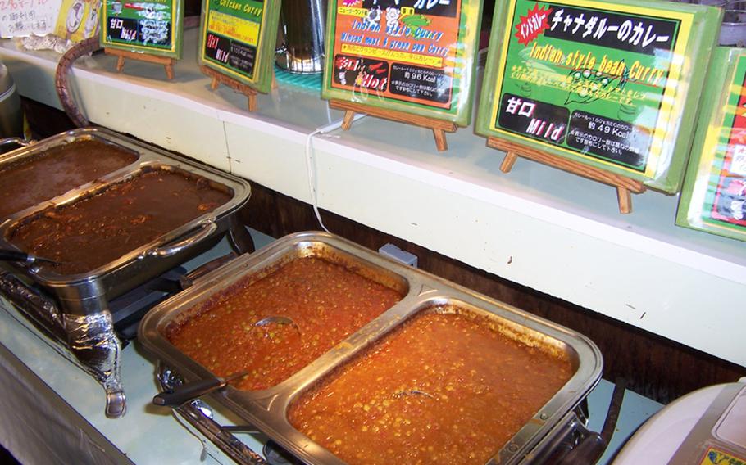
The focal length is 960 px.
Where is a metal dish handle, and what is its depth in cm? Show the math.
Pixel: (185, 241)
Edge pixels: (143, 256), (216, 224)
Apparent size = √((216 − 143)² + (256 − 224)²) = 80 px
Physical size ≈ 10.6 cm
Distance from the camera = focal length × physical size / apparent size = 960 × 10.6 / 80 = 127.2 cm
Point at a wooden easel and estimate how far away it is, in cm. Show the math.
Pixel: (570, 167)
Edge pixels: (487, 142), (643, 191)
Apparent size = √((643 − 487)² + (191 − 142)²) = 164 px
Physical size ≈ 19.0 cm
Distance from the camera = focal length × physical size / apparent size = 960 × 19.0 / 164 = 111.2 cm
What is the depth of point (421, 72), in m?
1.214
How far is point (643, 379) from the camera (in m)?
1.269
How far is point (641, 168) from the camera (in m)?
1.063
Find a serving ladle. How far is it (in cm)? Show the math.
Pixel: (194, 390)
Edge pixels: (153, 403), (247, 372)
Apparent size = √((247 − 153)² + (403 − 372)²) = 99 px
Physical size ≈ 10.9 cm
Distance from the camera = focal length × physical size / apparent size = 960 × 10.9 / 99 = 105.7 cm
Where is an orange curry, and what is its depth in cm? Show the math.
Pixel: (279, 344)
Edge pixels: (181, 350), (396, 291)
Apparent size = √((396 − 181)² + (350 − 291)²) = 223 px
Physical size ≈ 28.2 cm
Distance from the camera = focal length × physical size / apparent size = 960 × 28.2 / 223 = 121.4 cm
